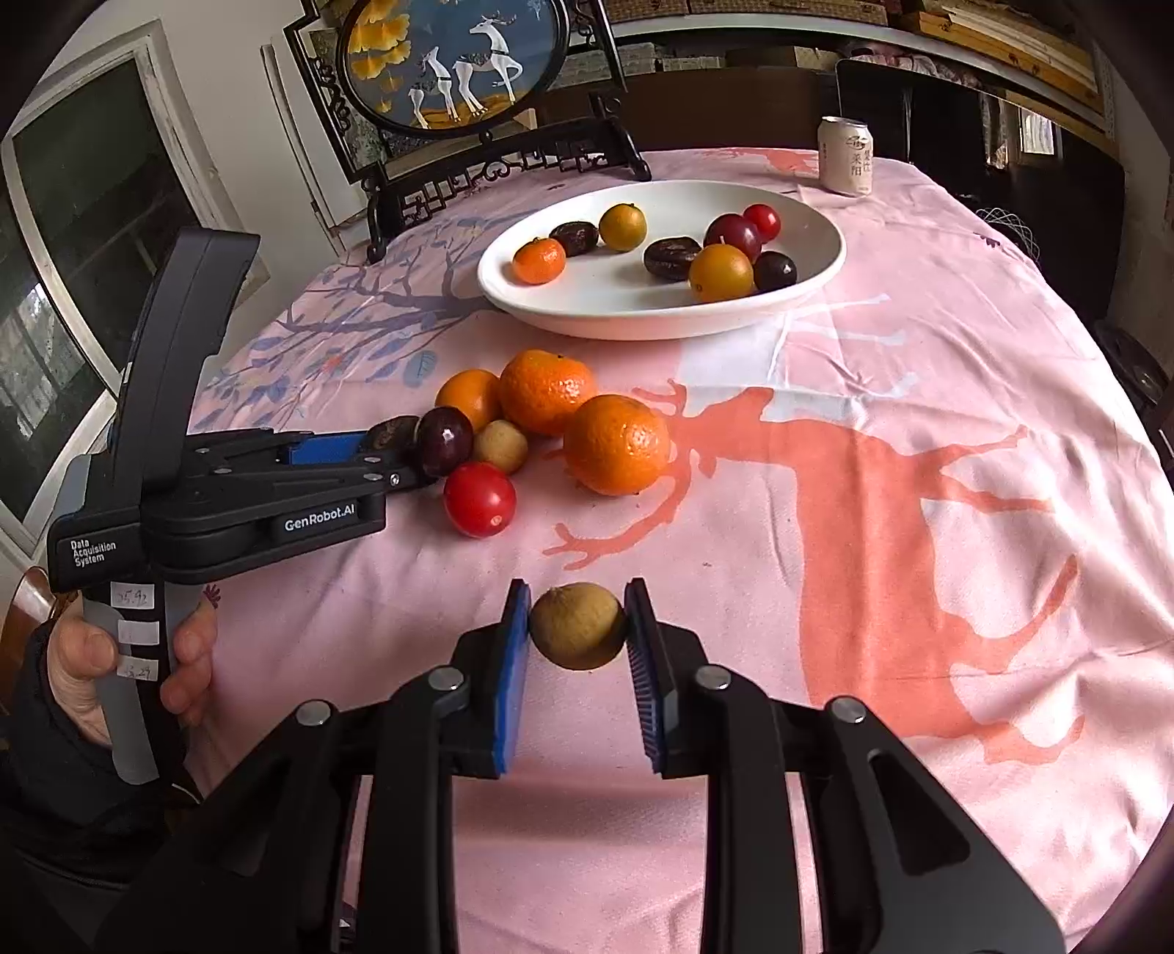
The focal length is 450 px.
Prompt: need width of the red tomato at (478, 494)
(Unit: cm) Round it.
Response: 3 cm

